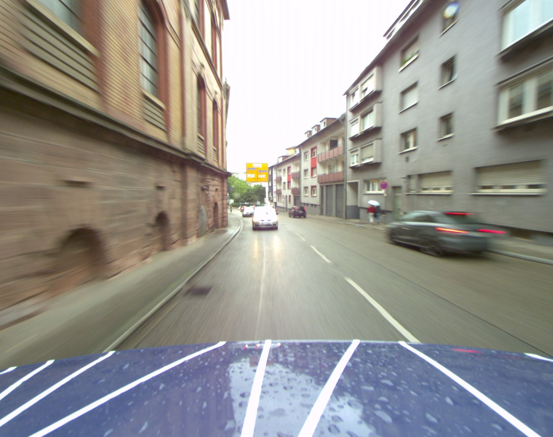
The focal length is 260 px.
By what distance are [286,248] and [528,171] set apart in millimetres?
9201

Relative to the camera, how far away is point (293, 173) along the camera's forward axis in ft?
155

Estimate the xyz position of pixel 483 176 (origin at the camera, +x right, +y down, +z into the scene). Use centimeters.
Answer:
(900, -183, 1158)

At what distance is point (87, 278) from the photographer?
4.90m

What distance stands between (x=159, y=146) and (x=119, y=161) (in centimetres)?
207

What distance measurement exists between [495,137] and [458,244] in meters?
6.92

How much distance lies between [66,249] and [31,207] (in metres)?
1.26

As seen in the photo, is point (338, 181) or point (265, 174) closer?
point (338, 181)

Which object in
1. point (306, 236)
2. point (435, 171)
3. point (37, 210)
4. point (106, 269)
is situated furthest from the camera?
point (435, 171)

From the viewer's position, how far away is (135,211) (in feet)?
19.9

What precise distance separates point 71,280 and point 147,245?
216 cm

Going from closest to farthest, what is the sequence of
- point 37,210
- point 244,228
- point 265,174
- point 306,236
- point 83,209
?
point 37,210
point 83,209
point 306,236
point 244,228
point 265,174

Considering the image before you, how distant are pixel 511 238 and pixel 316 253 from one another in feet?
16.4

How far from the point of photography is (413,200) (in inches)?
642

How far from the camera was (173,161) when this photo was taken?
26.2 feet

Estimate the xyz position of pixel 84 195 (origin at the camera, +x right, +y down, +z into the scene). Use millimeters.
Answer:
(-3287, -390, 4335)

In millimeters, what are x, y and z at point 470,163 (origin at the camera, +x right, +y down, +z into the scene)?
(8737, -2496, 12000)

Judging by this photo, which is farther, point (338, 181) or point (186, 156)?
point (338, 181)

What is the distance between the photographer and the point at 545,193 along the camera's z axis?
889cm

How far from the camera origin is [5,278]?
305 centimetres

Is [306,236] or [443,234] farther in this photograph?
[306,236]

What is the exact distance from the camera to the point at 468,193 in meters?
12.2

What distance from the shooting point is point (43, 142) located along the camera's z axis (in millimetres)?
3530
